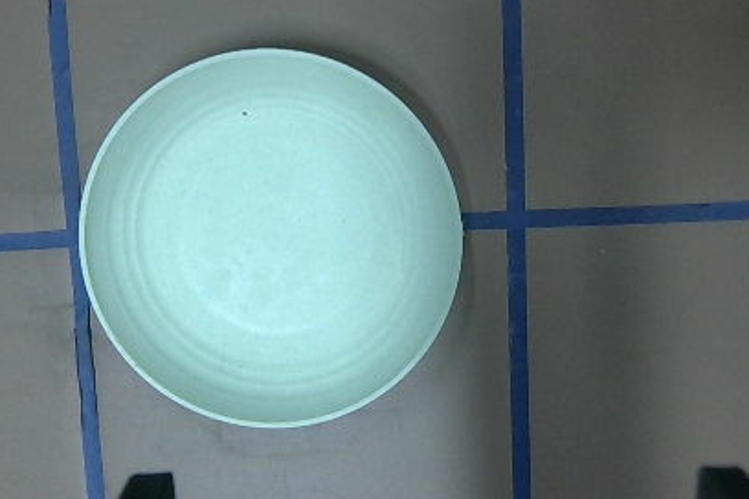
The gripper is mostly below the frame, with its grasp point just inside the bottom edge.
jaw tips to the pale green plate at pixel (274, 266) forward along the gripper's pointing direction (m) ... 0.309
the pale green plate lateral offset from jaws (m; positive means right) ... -0.063
